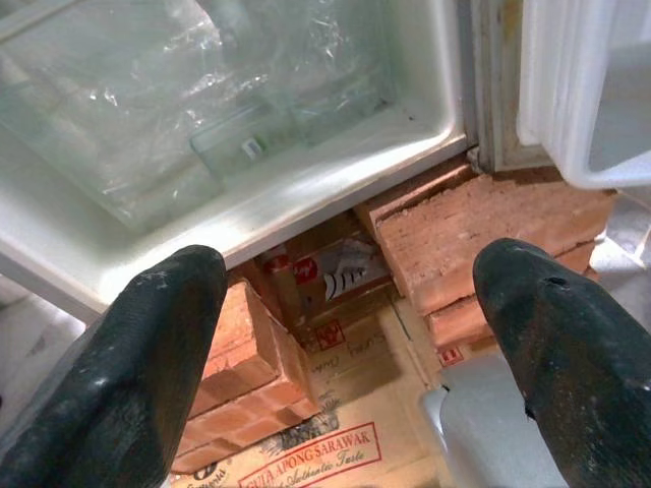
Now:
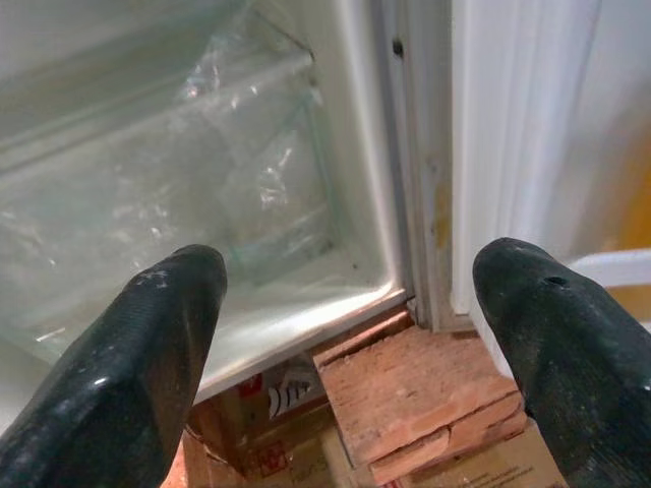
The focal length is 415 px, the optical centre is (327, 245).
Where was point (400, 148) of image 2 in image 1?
out of view
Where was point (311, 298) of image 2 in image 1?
[366, 150]
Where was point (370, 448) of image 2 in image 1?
[431, 289]
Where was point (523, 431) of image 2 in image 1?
hidden
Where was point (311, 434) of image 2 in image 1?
[368, 313]
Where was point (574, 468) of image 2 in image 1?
on the gripper
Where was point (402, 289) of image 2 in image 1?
[463, 134]
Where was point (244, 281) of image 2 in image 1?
[298, 142]
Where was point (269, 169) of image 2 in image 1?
[319, 0]
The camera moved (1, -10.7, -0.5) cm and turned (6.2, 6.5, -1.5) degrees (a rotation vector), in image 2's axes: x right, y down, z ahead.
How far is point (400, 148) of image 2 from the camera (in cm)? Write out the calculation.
In image 1: out of view, so can't triangulate
Depth by eye ≈ 28.4 cm
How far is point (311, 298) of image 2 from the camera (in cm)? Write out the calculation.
In image 1: (366, 150)
Lens distortion: small
Corrected for the turn = (366, 150) rotated by (-6.2, -6.5, 1.5) degrees = (320, 197)
Parallax in y = 197 - 298 = -101 px
Pixels from centre = 197 - 245 = -48 px
Depth = (focal length * move down - pixels from centre * move ahead) / parallax = (415 * (-10.7) - (-48) * (-0.5)) / (-101) = (-4440.5 - 24) / (-101) = -4464.5 / (-101) = 44.2 cm
